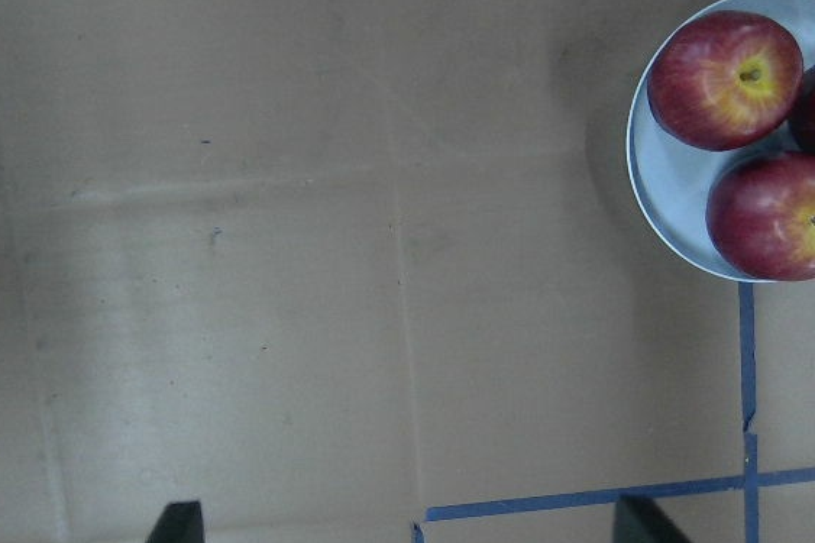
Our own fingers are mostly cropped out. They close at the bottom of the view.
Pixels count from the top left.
Prompt: I want to know the distance between the gripper fingertips and the plate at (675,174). Report lengths in millimeters.
Response: 360 millimetres

